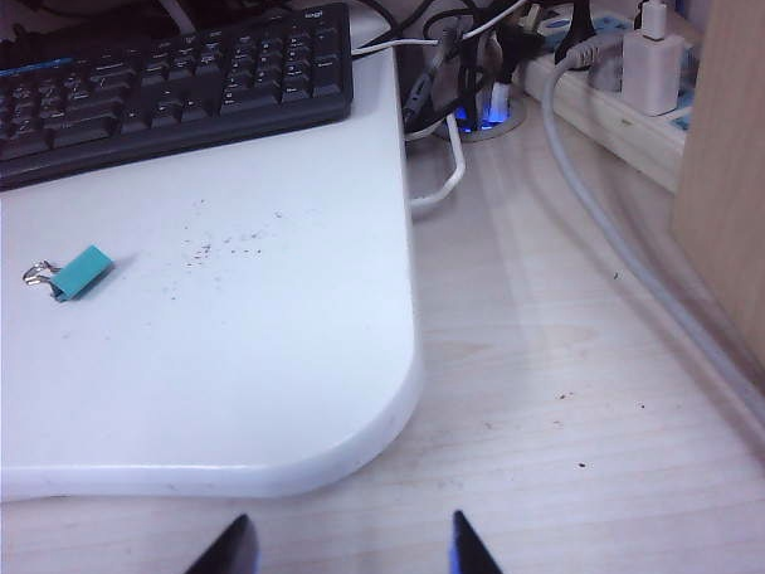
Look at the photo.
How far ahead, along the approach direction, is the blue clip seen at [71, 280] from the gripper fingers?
15.7 cm
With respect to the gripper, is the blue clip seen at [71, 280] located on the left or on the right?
left
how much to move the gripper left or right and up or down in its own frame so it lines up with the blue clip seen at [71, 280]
left by 14.5 cm and down by 4.5 cm
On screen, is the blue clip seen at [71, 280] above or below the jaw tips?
above
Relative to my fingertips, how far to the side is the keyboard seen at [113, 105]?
left by 18.8 cm
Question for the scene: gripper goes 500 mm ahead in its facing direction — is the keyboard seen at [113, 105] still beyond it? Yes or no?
no
